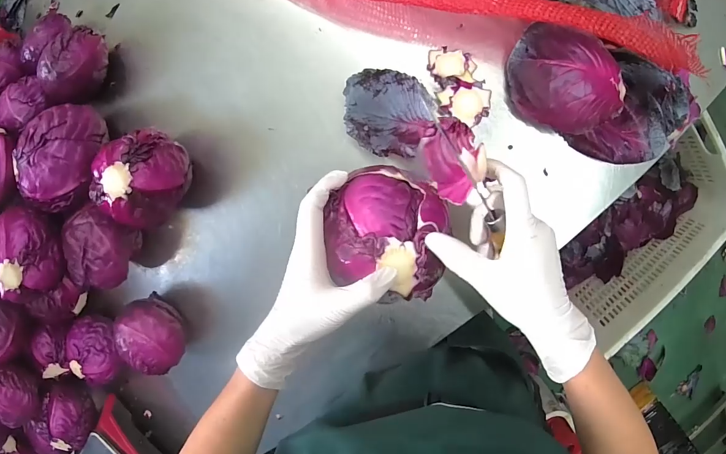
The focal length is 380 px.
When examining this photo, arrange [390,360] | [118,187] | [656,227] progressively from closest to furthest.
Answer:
[118,187]
[390,360]
[656,227]

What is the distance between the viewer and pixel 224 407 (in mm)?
281

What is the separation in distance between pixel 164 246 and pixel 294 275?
24.2cm

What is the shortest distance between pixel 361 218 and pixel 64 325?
1.519ft

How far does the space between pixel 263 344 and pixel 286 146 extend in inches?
8.45

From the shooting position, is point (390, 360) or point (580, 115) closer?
point (580, 115)

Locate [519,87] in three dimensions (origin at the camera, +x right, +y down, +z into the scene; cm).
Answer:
(16.1, -14.8, 34.9)

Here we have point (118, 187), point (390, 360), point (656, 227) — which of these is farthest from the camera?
point (656, 227)

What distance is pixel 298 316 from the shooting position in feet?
0.94

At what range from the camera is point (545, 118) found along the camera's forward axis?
0.35 m

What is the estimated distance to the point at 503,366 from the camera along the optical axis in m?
0.43

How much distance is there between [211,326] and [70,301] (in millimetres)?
209

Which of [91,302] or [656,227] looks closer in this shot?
[91,302]

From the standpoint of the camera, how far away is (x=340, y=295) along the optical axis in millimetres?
280

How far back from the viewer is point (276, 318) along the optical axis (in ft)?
0.97

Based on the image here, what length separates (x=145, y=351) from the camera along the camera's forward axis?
0.37 metres

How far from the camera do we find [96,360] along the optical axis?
1.280 feet

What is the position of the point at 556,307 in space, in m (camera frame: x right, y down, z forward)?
(0.150, 0.056, 0.258)

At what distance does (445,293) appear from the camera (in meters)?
0.41

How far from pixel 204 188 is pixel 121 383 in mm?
353

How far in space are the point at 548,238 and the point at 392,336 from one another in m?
0.23

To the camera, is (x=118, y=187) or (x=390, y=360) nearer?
(x=118, y=187)

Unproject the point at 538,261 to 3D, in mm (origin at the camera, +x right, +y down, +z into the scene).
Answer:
(129, 21, 257)
